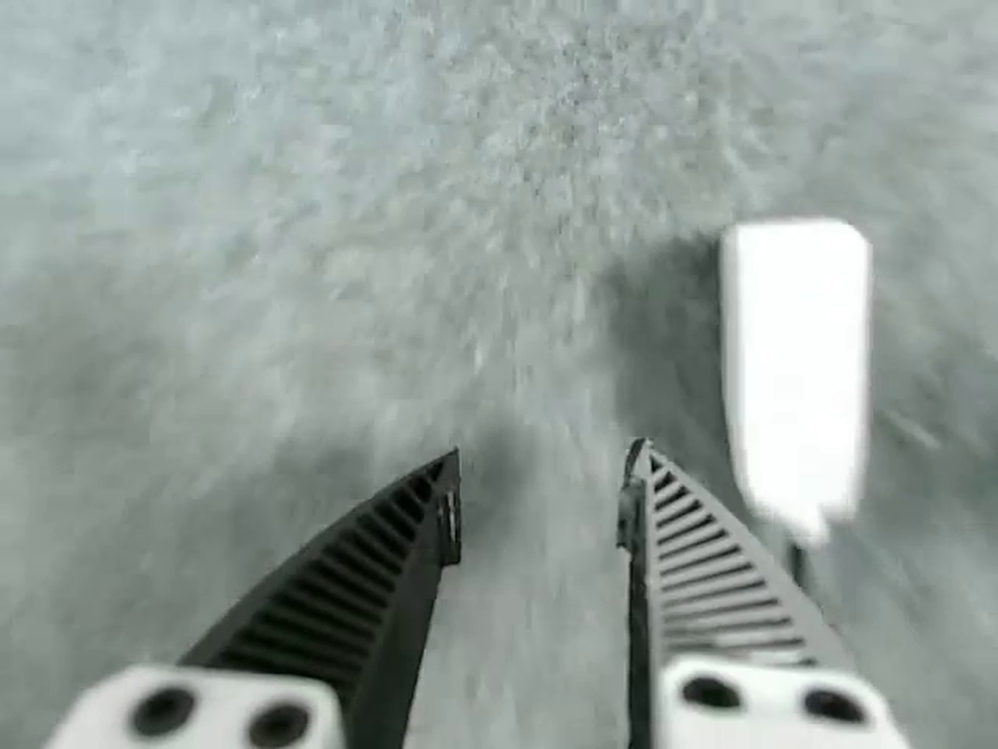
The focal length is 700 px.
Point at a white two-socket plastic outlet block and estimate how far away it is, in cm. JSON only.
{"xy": [796, 276], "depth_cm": 14.6}
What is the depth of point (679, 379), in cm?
15.5
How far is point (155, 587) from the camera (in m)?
0.18
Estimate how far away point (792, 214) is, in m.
0.15
